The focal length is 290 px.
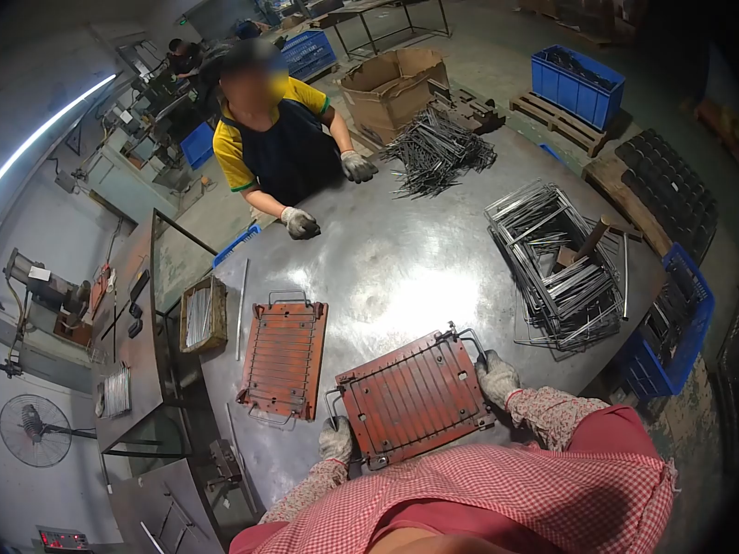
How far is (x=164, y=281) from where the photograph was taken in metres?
2.256

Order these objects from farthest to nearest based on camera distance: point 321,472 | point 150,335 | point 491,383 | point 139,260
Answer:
point 139,260 > point 150,335 > point 491,383 > point 321,472

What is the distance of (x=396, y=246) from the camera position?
0.766 m

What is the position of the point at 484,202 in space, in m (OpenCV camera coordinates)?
(0.330, -0.211, 0.745)

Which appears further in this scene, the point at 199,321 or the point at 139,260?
the point at 139,260

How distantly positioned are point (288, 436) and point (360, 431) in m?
0.206

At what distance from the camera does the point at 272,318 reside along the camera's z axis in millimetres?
781

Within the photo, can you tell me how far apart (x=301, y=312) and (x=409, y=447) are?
17.61 inches

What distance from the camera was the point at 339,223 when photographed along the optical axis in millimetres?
867

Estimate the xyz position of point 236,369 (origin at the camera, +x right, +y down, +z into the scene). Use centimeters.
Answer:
(-39.6, 28.0, 75.5)

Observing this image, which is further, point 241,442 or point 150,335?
point 150,335

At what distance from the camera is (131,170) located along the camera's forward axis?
196.1 centimetres

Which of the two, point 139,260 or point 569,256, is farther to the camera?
point 139,260

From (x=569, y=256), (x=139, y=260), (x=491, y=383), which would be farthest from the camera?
(x=139, y=260)

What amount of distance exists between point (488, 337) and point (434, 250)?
0.263 metres

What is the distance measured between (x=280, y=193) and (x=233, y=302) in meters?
0.422

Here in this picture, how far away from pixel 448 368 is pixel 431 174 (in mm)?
532

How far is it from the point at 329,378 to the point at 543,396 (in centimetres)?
48.6

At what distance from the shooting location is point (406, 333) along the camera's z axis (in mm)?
664

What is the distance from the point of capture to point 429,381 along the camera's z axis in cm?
58.4

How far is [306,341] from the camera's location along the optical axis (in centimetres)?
71.7

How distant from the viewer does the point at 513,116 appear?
67.17 inches

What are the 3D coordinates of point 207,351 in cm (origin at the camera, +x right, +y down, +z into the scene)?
(-53.2, 24.8, 80.5)
